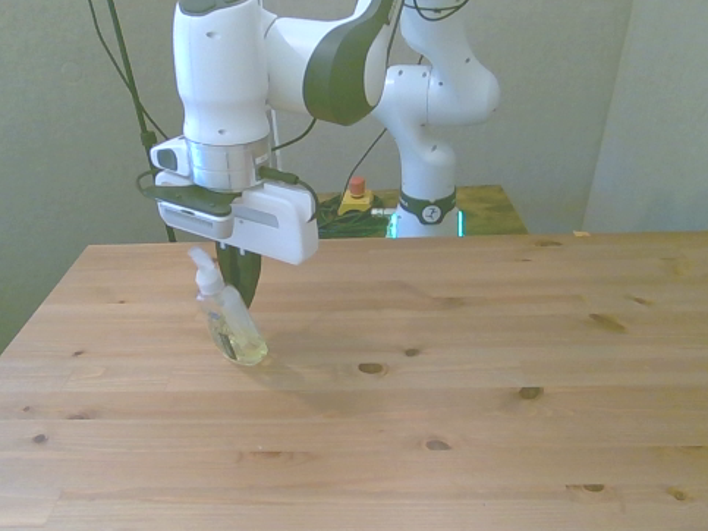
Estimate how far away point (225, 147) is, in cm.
55.5
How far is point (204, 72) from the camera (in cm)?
51.7
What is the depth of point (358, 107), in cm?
57.5
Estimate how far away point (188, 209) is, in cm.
64.8
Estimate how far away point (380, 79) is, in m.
0.58
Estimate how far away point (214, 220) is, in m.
0.64
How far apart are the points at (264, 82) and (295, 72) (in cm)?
3.3
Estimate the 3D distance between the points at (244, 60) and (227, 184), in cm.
11.8
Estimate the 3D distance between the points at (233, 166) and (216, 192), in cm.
4.4
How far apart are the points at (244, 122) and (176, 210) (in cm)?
15.9
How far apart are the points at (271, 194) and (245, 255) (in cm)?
9.8
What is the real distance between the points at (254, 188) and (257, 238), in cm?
5.6
